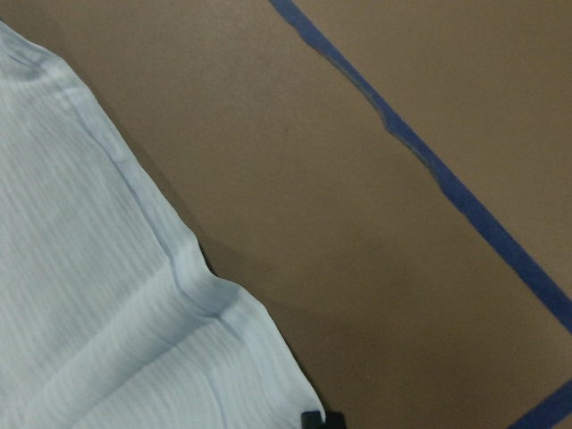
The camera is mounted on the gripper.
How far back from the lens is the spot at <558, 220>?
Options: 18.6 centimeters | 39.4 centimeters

18.6 centimeters

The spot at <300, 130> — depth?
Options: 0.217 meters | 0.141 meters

0.217 meters

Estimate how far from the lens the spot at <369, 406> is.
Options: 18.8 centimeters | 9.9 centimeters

18.8 centimeters

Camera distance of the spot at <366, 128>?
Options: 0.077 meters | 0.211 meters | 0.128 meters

0.211 meters

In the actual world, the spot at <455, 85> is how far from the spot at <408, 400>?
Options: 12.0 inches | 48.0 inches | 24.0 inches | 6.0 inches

6.0 inches

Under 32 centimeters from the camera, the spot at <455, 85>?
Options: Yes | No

Yes

